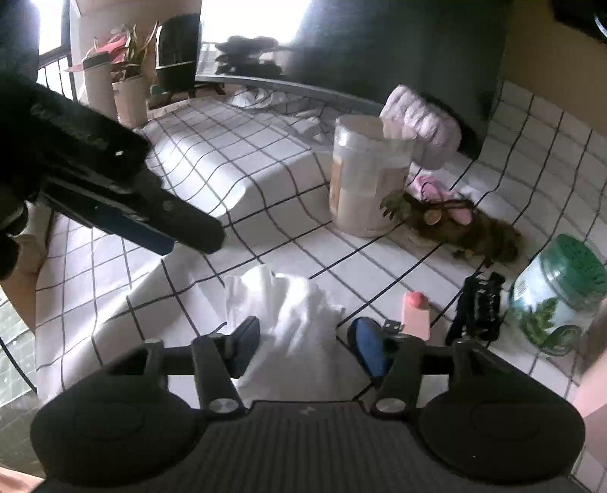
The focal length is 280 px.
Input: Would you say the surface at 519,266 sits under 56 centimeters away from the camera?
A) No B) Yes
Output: B
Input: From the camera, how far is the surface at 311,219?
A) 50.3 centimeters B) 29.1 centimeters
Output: B
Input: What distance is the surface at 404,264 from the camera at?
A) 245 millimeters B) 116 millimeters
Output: A
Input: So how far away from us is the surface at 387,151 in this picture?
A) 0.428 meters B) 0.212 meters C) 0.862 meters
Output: B
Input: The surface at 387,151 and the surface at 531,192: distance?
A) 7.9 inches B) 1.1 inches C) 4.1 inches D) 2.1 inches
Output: A
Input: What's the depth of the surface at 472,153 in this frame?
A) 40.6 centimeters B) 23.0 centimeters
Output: B
